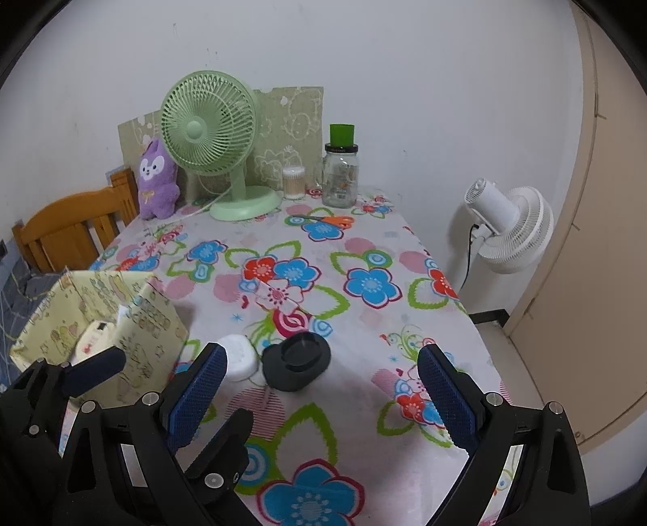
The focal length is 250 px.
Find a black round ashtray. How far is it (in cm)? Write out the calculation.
Pixel: (293, 362)
Opposite edges: (264, 376), (329, 347)
Size in pixels = √((329 − 264)² + (376 − 347)²) = 71 px
Physical size ≈ 7.1 cm
Depth = focal length × physical size / size in pixels = 250 × 7.1 / 71 = 25.0 cm
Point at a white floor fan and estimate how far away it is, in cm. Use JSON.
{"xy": [513, 234], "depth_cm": 51.7}
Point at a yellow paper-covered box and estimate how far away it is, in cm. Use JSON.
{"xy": [151, 335], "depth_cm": 19.5}
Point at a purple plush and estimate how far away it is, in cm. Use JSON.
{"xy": [158, 170], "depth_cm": 48.1}
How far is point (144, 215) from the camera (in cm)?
52.6
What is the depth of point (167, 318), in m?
0.22
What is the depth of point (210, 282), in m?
0.34
